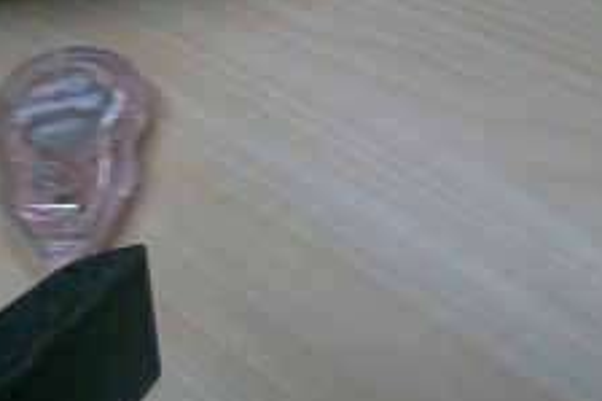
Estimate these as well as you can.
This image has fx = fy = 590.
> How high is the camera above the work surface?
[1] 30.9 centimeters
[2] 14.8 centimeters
[2]
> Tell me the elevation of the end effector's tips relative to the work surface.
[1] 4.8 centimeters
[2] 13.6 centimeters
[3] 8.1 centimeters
[1]
